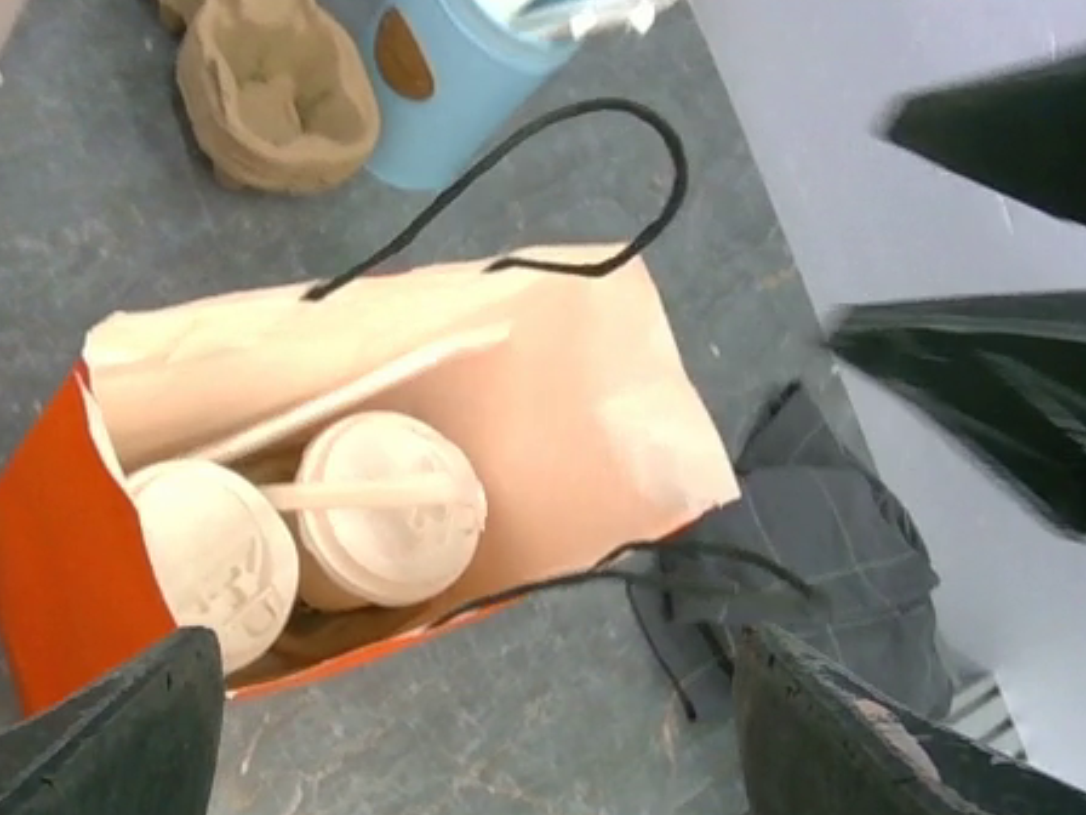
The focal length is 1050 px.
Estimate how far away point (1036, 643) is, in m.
0.88
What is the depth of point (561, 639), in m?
0.68
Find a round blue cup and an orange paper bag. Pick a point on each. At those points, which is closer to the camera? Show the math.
Round blue cup: at (459, 76), depth ≈ 61.8 cm
Orange paper bag: at (517, 348), depth ≈ 45.9 cm
Compare the depths: 45.9 < 61.8
Answer: orange paper bag
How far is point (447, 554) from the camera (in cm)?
47.7
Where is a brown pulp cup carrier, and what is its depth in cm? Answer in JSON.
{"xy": [275, 81], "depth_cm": 63.6}
